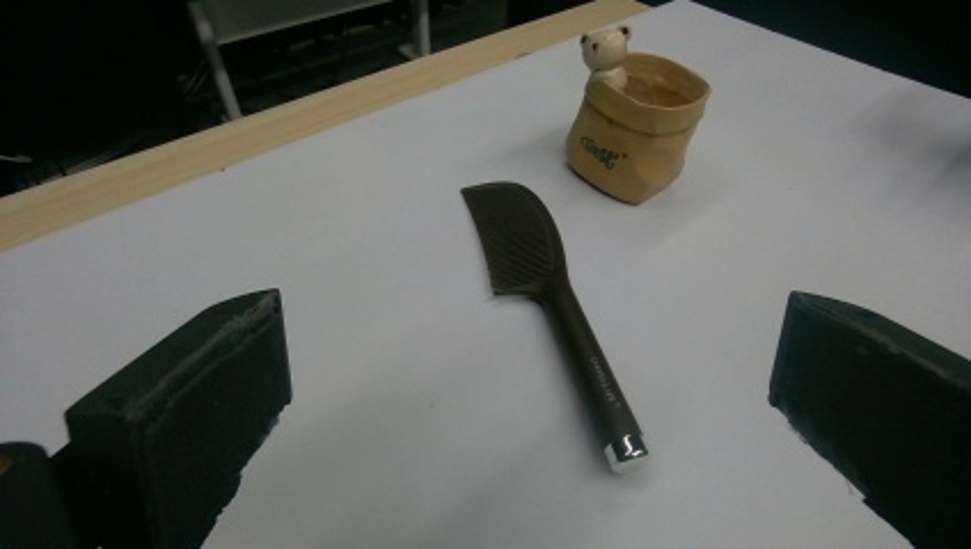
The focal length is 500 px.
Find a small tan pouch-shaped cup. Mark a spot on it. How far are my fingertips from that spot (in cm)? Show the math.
Where the fingertips would meet: pixel (527, 307), depth: about 11.4 cm
Small tan pouch-shaped cup: pixel (635, 124), depth: about 31.3 cm
Forward = object depth - fingertip depth = 31.3 - 11.4 = 19.9 cm
Right of the fingertips: about 8.5 cm
Down from the fingertips: about -10.2 cm
Total distance = sqrt(forward^2 + right^2 + down^2) = sqrt(19.9^2 + 8.5^2 + (-10.2)^2) = 23.9 cm
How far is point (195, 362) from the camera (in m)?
0.064
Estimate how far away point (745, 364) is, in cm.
27.2
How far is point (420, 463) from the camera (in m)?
0.229
